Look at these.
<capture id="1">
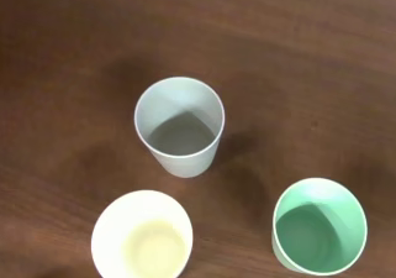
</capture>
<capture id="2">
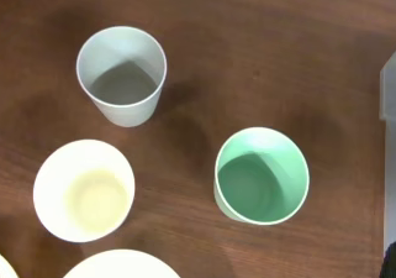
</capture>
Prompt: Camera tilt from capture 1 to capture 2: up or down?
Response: down

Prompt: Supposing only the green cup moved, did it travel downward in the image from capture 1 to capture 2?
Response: no

